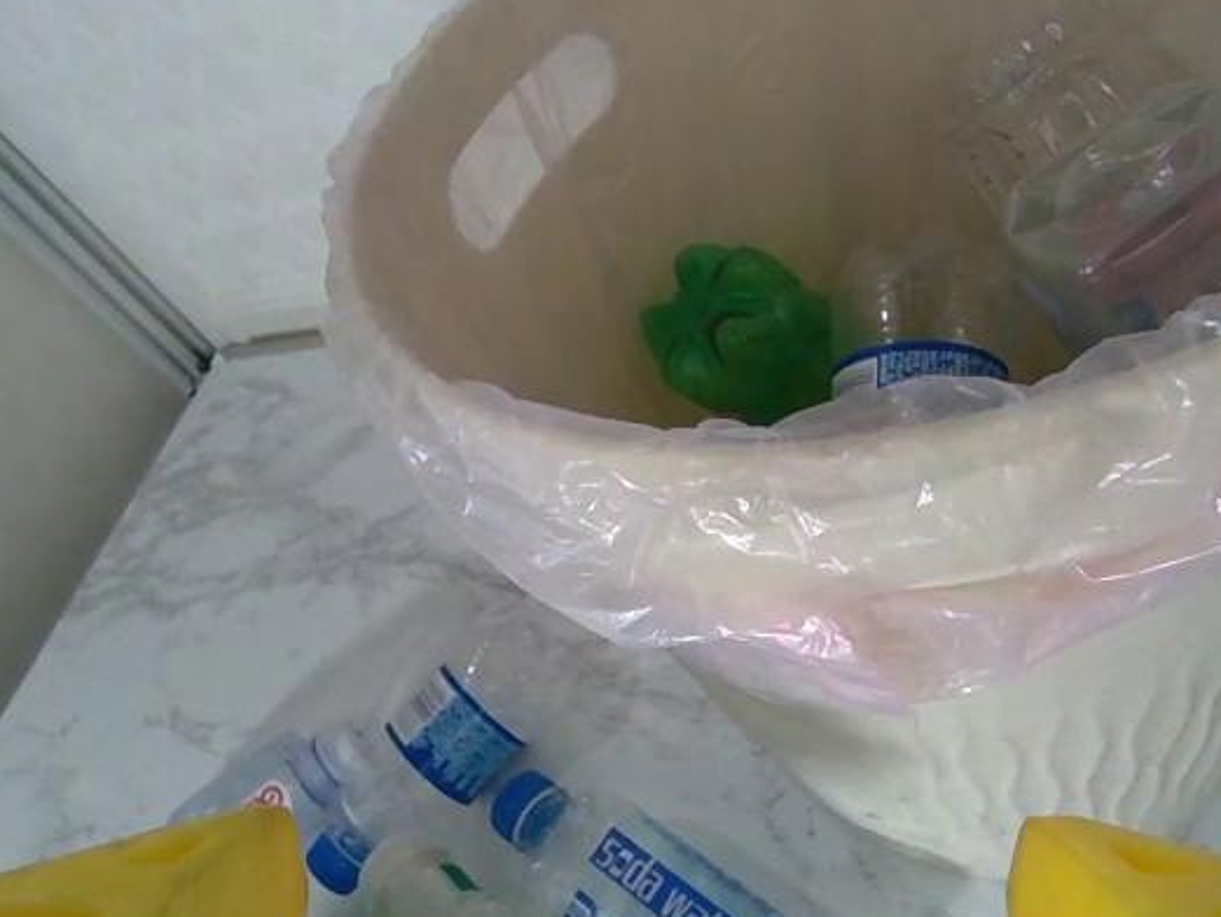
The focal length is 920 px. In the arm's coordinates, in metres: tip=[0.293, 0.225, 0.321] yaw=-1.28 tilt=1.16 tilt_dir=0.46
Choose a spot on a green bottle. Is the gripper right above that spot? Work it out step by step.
Green bottle: pixel (737, 333)
Where the gripper would land: below the image
Offset right in the image ~ -0.015 m
Offset up in the image ~ 0.218 m
Image right, in the arm's axes = (cos(yaw), sin(yaw)) = (cos(-1.28), sin(-1.28)) = (0.287, -0.958)
Image up, in the arm's axes = (-sin(yaw), cos(yaw)) = (0.958, 0.287)
Move = offset right * image right + offset up * image up = -0.015 * (0.287, -0.958) + 0.218 * (0.958, 0.287) = (0.205, 0.077) m
Target = tip + move = (0.293, 0.225) + (0.205, 0.077) = (0.498, 0.302) m
Distance to move = sqrt(0.205**2 + 0.077**2) = 0.219 m
Lined up (within 0.02 m)? 0.219 >= 0.02, so no
